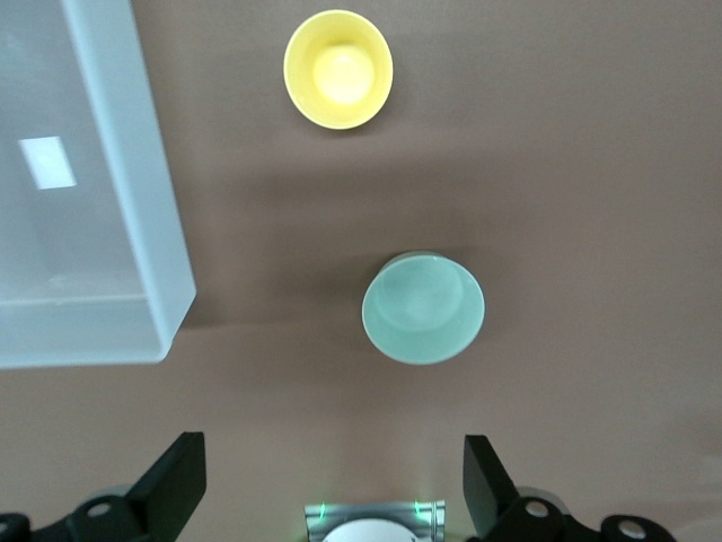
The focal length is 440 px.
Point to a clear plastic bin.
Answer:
[125, 202]

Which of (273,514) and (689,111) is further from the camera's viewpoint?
(273,514)

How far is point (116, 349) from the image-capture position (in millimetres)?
394

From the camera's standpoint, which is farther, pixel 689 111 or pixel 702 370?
pixel 702 370

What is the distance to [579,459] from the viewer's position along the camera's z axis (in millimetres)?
573

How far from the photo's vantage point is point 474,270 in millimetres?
460

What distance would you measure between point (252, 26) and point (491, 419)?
19.56 inches

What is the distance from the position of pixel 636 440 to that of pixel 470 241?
366 millimetres

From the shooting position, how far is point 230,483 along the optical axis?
0.589 meters

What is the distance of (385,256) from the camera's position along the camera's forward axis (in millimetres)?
453

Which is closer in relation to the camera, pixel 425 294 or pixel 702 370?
pixel 425 294

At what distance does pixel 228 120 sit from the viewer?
39.5cm

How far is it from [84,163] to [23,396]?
0.315 metres

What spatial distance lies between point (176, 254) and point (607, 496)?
641 mm

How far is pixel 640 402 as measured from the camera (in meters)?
0.534

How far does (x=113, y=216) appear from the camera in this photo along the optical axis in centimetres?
43.2

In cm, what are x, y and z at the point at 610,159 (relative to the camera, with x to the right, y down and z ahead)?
(23.3, -11.0, 41.1)

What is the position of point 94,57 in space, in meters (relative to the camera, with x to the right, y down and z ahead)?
(-0.181, -0.147, 0.291)
